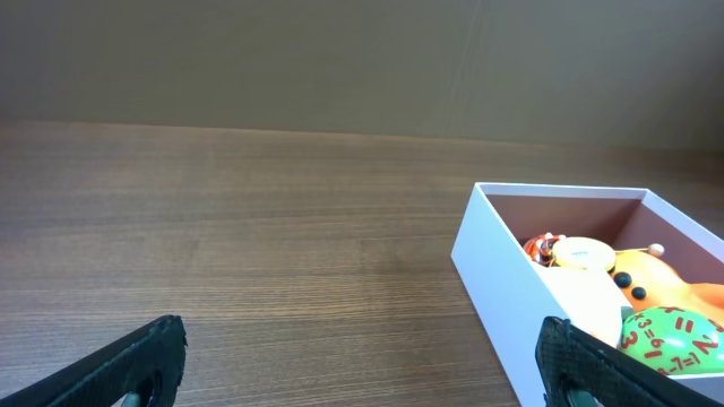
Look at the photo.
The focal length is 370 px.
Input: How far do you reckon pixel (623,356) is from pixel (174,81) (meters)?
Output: 0.619 meters
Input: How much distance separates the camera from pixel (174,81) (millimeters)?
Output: 547 millimeters
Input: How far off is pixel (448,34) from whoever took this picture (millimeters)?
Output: 563 millimeters
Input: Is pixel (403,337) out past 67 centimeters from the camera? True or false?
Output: False
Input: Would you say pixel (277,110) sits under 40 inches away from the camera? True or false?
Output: True
